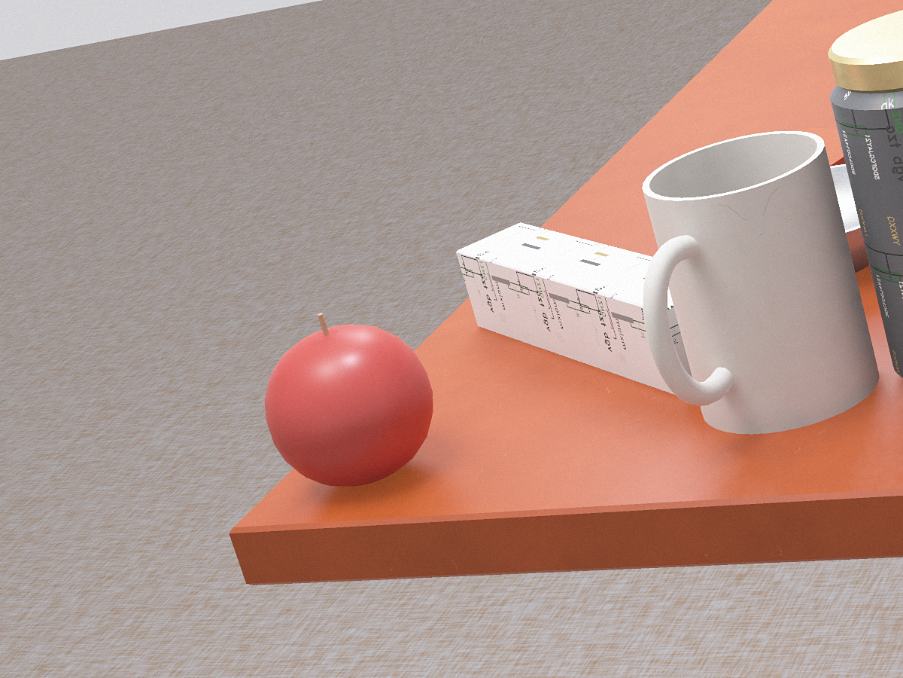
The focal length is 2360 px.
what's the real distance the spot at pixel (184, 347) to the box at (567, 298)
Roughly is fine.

approx. 2.8 m

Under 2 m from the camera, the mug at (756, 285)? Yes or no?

yes

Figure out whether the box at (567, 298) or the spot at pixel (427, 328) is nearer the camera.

the box at (567, 298)

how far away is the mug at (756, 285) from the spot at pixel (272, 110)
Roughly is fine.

approx. 4.5 m

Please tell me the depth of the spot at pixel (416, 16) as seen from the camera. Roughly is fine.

approx. 5.9 m

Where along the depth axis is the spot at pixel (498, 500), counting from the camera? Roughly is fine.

approx. 1.0 m

